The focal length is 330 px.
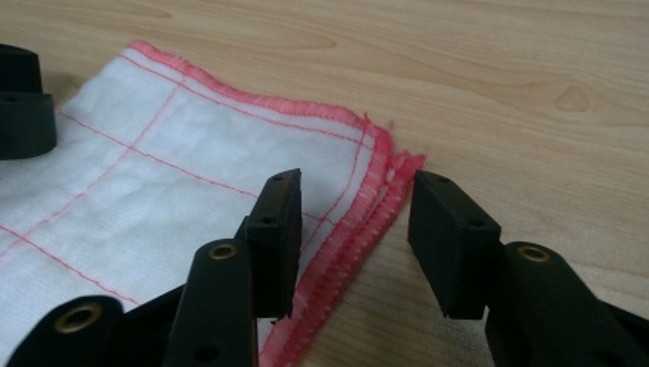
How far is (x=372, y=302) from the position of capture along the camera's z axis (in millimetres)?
105

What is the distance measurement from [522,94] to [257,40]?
4.95 inches

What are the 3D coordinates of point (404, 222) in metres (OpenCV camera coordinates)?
(0.028, 0.014, 0.116)

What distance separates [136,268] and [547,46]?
19.0 centimetres

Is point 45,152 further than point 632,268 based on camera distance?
Yes

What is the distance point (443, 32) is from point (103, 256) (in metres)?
0.171

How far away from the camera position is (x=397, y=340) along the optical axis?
0.324 feet

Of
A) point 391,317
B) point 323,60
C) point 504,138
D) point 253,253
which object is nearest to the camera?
point 253,253

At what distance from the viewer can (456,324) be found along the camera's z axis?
3.90 inches

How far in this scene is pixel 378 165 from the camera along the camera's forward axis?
121mm

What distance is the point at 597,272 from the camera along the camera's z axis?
103 millimetres

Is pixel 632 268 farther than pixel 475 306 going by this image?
Yes

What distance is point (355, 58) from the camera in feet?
0.513

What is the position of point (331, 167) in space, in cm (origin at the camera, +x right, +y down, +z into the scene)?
(0.3, -0.6, 12.0)

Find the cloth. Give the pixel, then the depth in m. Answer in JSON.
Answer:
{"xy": [360, 207], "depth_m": 0.117}

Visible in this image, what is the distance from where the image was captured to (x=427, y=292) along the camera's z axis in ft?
0.342

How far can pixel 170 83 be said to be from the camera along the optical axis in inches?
5.76

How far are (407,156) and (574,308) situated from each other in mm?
81
